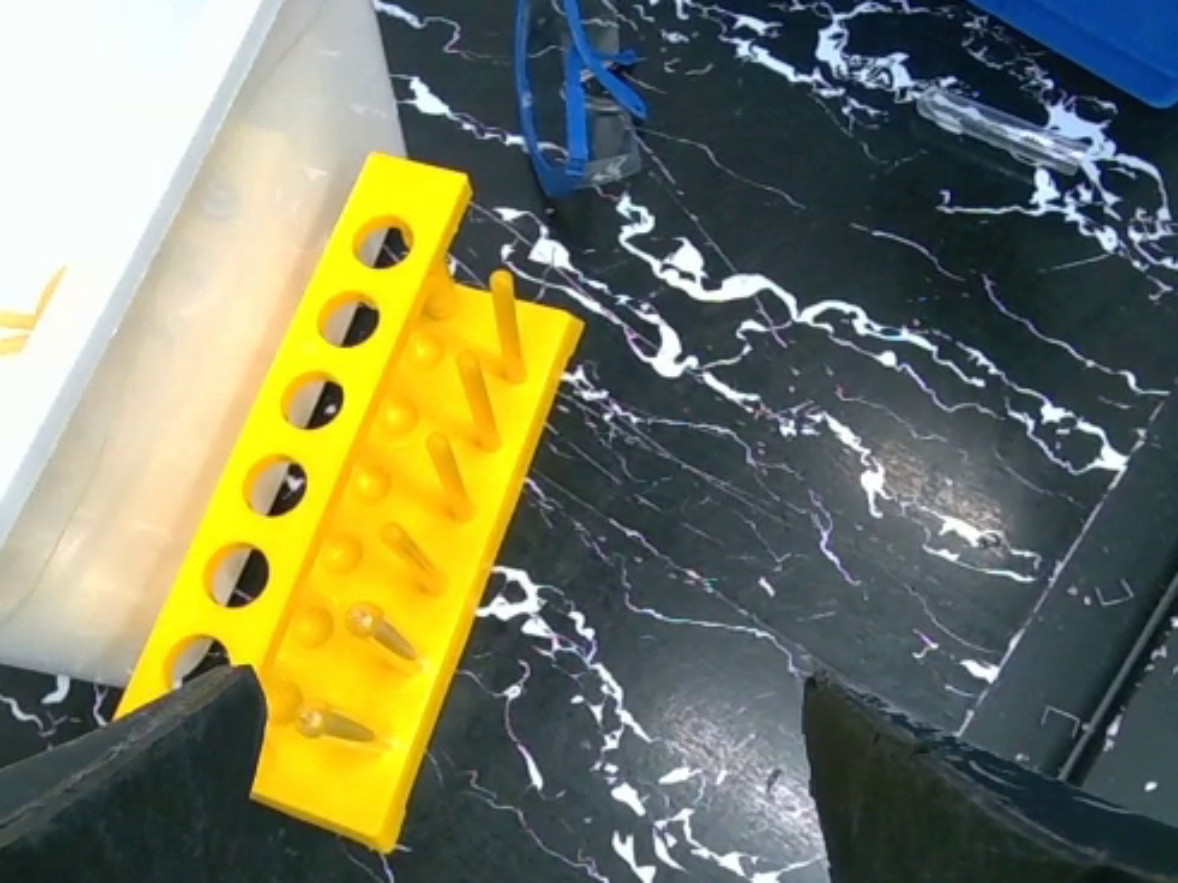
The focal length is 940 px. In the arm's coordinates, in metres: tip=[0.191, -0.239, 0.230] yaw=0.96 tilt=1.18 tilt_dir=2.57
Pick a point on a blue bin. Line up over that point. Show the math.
Blue bin: pixel (1145, 37)
Where the gripper would land: (584, 797)
Gap right in the image ≈ 0.243 m
Gap up in the image ≈ 0.312 m
Image right, in the arm's axes = (cos(yaw), sin(yaw)) = (cos(0.96), sin(0.96)) = (0.574, 0.819)
Image up, in the arm's axes = (-sin(yaw), cos(yaw)) = (-0.819, 0.574)
Move = gap right · image right + gap up · image up = 0.243 · (0.574, 0.819) + 0.312 · (-0.819, 0.574) = (-0.116, 0.378) m
Target = tip + move = (0.191, -0.239) + (-0.116, 0.378) = (0.075, 0.139) m
Length of the move = √((-0.116)² + 0.378²) = 0.395 m
Lined up already (within 0.02 m)? 0.395 ≥ 0.02, so no
